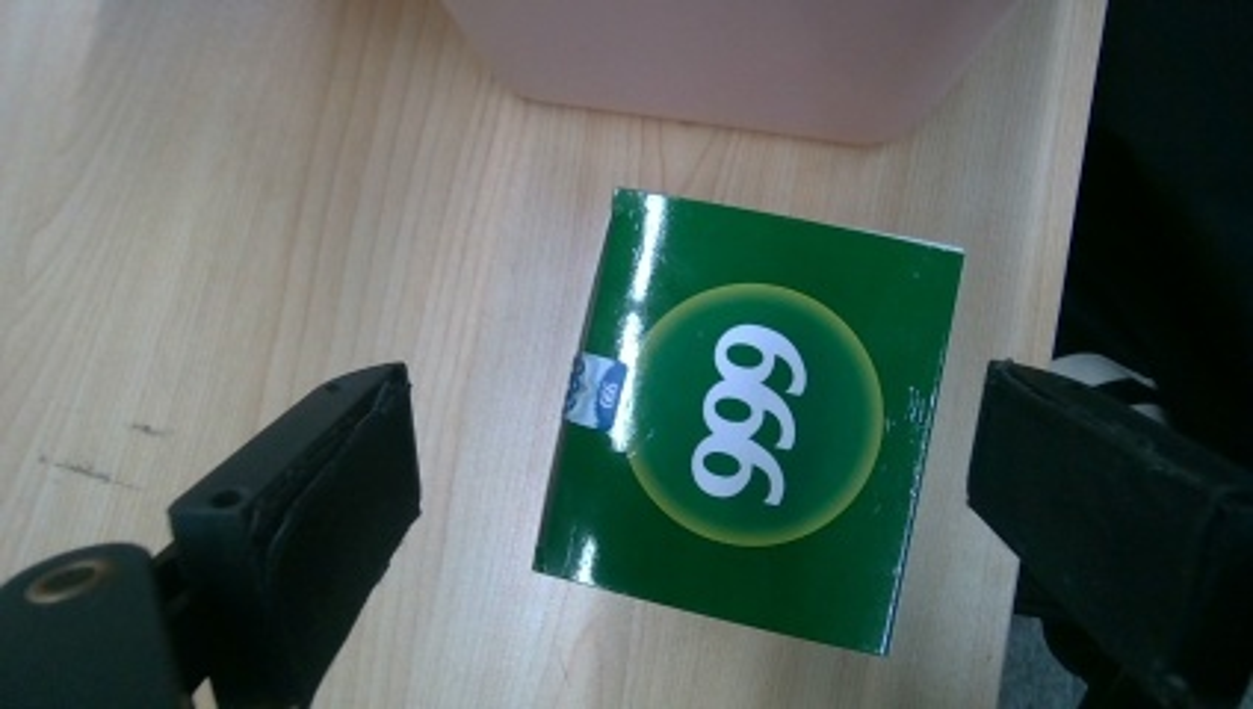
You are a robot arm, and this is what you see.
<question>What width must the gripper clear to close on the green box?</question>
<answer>74 millimeters</answer>
